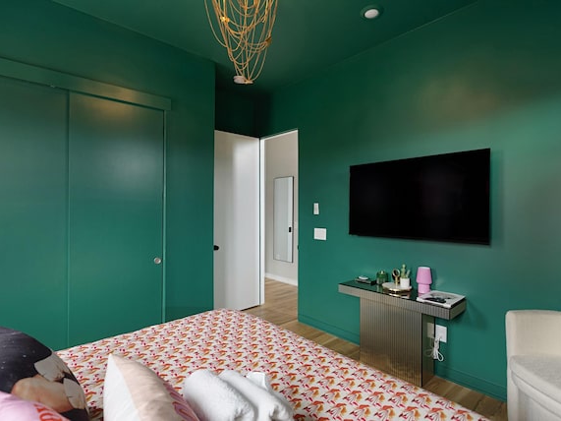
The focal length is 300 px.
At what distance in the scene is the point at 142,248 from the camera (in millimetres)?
2744

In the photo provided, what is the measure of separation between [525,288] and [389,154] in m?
1.46

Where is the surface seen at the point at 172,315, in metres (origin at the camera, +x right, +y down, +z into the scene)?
(-1.06, 1.03, 2.96)

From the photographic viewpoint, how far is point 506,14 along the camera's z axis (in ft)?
7.03

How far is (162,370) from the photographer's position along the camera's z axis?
1.41 metres

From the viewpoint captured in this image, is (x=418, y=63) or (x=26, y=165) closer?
(x=26, y=165)

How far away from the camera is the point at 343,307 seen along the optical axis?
323 centimetres

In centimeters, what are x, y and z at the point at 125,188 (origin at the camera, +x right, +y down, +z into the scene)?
(-136, -19, 264)

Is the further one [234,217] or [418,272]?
[234,217]

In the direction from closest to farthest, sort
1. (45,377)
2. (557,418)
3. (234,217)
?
(45,377)
(557,418)
(234,217)

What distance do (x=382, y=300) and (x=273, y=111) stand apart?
2.77 m

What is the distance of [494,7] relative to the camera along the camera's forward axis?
219cm

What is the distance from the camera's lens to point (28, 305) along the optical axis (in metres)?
2.23

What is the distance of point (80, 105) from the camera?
2.41 m

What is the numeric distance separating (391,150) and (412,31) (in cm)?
103

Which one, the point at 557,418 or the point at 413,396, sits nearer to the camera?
the point at 413,396

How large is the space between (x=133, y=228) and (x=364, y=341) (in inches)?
90.6

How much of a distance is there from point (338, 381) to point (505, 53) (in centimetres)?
246

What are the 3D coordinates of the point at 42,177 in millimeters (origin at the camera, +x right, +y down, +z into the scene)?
(-1793, -248, 2266)

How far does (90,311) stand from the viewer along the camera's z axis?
2.48m

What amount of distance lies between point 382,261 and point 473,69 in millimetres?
1731

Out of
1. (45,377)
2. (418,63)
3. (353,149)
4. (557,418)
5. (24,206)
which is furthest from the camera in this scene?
(353,149)

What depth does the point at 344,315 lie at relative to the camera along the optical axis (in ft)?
10.6
